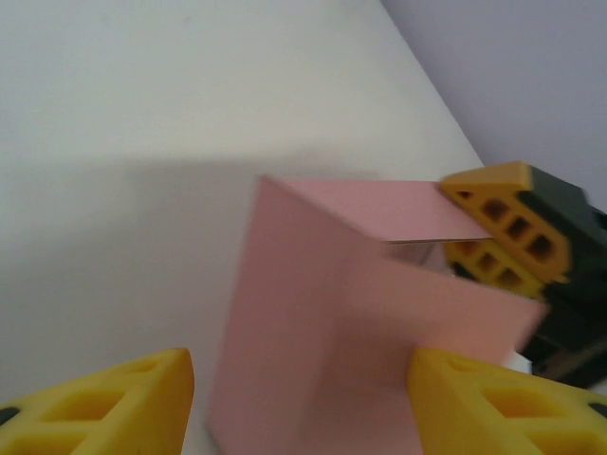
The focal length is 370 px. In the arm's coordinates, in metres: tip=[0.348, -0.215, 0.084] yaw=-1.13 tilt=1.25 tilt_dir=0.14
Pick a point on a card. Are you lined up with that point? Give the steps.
Card: pixel (313, 314)
Going straight down, the gripper lands at: (307, 365)
Gap right in the picture ≈ -0.006 m
Gap up in the picture ≈ 0.008 m
Picture right, in the arm's axes = (cos(yaw), sin(yaw)) = (cos(-1.13), sin(-1.13)) = (0.427, -0.904)
Picture up, in the arm's axes = (-sin(yaw), cos(yaw)) = (0.904, 0.427)
Move = gap right × picture right + gap up × picture up = -0.006 × (0.427, -0.904) + 0.008 × (0.904, 0.427) = (0.005, 0.009) m
New position = tip + move = (0.348, -0.215) + (0.005, 0.009) = (0.353, -0.206) m
Length of the move = √(0.005² + 0.009²) = 0.010 m
Lined up (within 0.02 m)? 0.010 < 0.02, so yes
